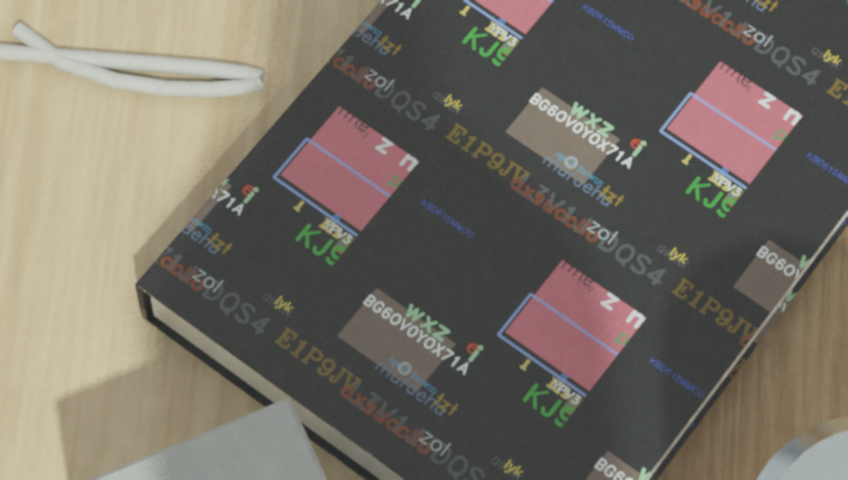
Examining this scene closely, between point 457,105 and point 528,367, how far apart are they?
0.070 metres

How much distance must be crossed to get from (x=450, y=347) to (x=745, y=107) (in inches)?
3.81

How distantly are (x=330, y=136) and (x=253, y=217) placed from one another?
0.028m

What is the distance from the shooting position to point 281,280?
623mm

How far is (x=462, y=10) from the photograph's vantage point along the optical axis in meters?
0.653

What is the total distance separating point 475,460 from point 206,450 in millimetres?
71

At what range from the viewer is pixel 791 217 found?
2.075 ft

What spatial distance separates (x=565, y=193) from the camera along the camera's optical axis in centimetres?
63.4

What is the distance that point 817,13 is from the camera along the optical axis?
25.79 inches

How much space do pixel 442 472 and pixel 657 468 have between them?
57mm

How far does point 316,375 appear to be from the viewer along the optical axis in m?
0.613

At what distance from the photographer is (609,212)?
0.632 metres

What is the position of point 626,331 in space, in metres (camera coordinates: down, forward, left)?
(0.022, 0.620, -0.048)

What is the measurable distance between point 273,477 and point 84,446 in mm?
80

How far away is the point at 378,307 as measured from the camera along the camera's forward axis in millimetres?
620

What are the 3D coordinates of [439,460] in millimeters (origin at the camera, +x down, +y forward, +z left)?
(51, 606, -4)

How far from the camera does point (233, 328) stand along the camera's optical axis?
617 mm

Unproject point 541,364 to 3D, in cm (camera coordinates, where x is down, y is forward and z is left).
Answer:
(2.9, 61.6, -2.8)
